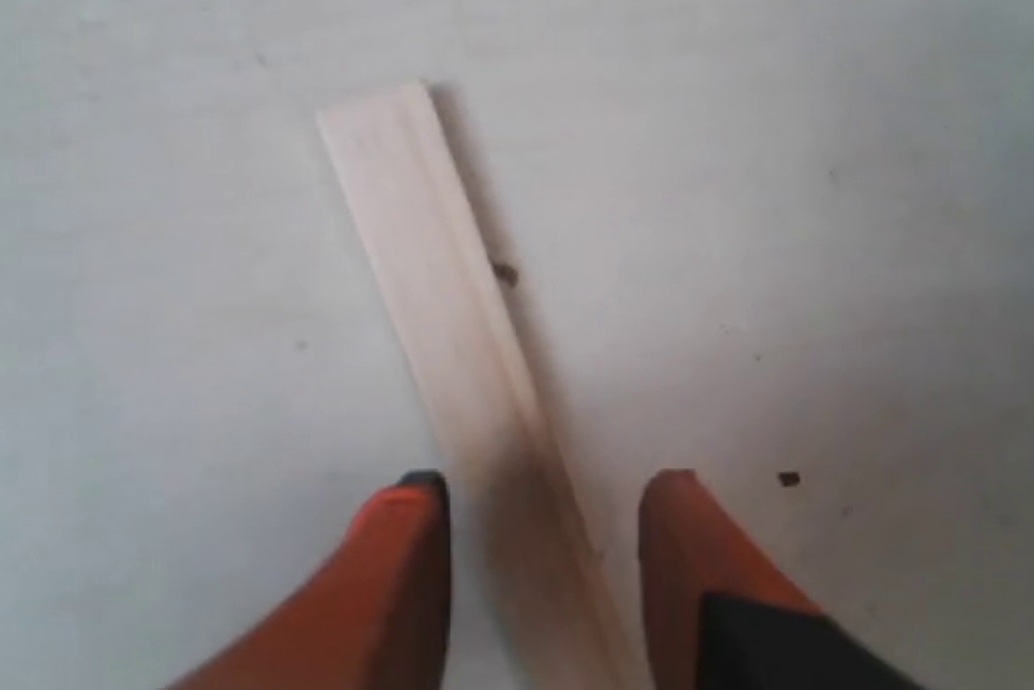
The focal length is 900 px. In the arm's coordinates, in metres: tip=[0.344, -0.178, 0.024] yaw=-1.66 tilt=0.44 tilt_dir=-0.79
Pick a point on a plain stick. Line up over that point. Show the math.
Plain stick: pixel (480, 410)
Spot straight below the gripper: (500, 484)
Offset right in the picture ≈ -0.003 m
Offset up in the picture ≈ 0.012 m
Picture right, in the arm's axes = (cos(yaw), sin(yaw)) = (cos(-1.66), sin(-1.66)) = (-0.089, -0.996)
Picture up, in the arm's axes = (-sin(yaw), cos(yaw)) = (0.996, -0.089)
Move = offset right × picture right + offset up × picture up = -0.003 × (-0.089, -0.996) + 0.012 × (0.996, -0.089) = (0.012, 0.002) m
Target = tip + move = (0.344, -0.178) + (0.012, 0.002) = (0.356, -0.176) m
Length of the move = √(0.012² + 0.002²) = 0.012 m
Lined up to begin with (within 0.02 m)? 0.012 < 0.02, so yes
